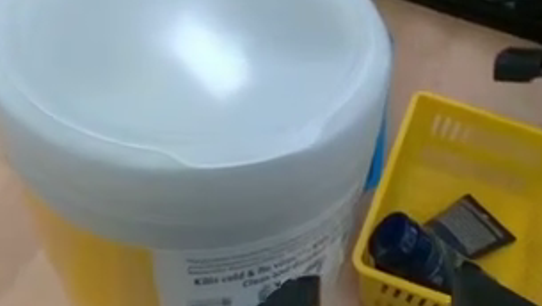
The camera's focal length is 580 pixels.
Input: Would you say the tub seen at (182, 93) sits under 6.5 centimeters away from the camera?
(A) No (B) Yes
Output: A
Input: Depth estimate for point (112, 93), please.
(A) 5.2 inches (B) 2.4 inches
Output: A
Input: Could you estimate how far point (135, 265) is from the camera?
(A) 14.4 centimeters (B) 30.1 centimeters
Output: A
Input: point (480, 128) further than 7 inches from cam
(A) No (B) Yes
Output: B
